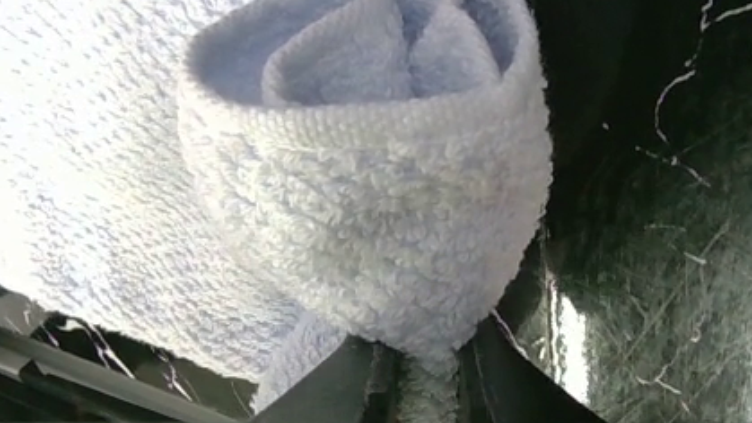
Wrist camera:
* **sideways offset of the towel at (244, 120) from fingertips:** Left by 23 mm.
* **the towel camera distance:** 91 mm.
